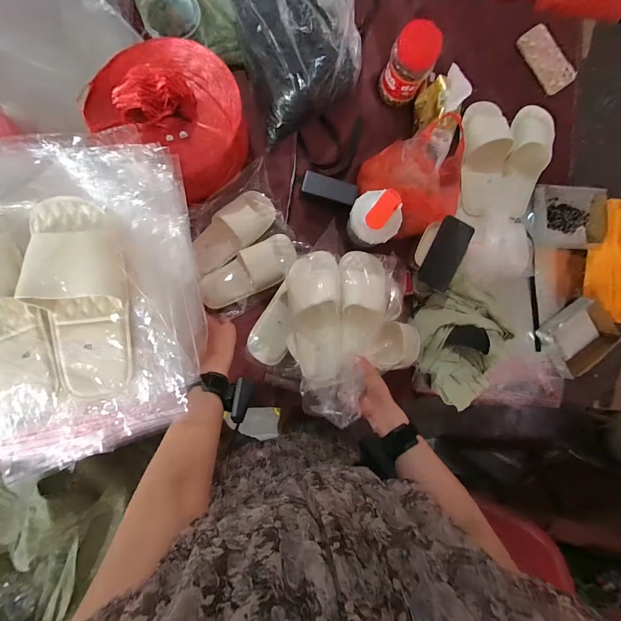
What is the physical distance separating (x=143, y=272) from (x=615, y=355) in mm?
1290

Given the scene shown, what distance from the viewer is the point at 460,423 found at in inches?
63.94

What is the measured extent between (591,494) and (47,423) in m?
1.825

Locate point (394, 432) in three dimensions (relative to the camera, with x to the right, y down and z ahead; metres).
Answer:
(0.147, 0.214, 0.519)

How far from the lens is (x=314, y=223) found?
726 mm

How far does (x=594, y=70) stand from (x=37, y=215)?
5.444 feet

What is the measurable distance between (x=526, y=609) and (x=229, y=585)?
236mm

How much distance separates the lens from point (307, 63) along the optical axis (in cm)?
62.7

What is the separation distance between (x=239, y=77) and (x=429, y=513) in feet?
3.104

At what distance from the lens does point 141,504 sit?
32.0 cm

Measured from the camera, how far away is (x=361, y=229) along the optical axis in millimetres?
590

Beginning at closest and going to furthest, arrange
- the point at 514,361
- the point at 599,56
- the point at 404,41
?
the point at 404,41, the point at 514,361, the point at 599,56

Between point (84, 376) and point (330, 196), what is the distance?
56.8 cm

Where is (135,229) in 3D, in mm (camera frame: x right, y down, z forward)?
(-252, -116, 429)

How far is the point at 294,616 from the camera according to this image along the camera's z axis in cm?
21.4

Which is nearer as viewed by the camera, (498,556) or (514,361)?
(498,556)

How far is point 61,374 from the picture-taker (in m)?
0.404

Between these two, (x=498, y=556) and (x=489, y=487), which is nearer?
(x=498, y=556)

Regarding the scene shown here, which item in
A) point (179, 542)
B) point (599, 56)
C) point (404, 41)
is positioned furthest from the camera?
point (599, 56)

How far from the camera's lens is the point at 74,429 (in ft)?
1.346

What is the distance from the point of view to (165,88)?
529mm

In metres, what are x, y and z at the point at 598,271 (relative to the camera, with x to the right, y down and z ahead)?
(0.839, -0.114, 0.866)

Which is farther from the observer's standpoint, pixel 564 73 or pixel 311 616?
pixel 564 73
